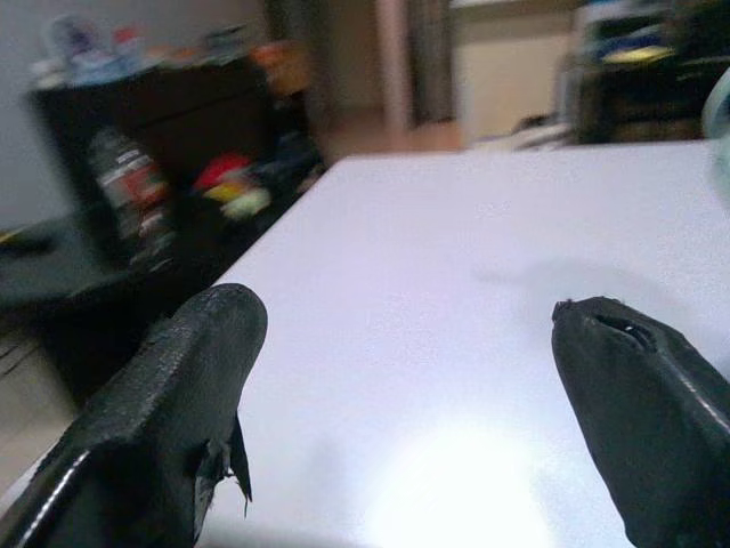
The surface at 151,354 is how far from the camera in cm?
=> About 6.8 centimeters
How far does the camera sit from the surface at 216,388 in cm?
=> About 7.5 centimeters
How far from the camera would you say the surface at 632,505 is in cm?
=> About 7.4 centimeters
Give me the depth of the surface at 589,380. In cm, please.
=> About 8.6 centimeters
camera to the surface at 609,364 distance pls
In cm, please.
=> About 7.9 centimeters
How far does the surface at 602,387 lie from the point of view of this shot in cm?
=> About 8.2 centimeters
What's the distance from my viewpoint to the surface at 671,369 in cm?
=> About 6.8 centimeters
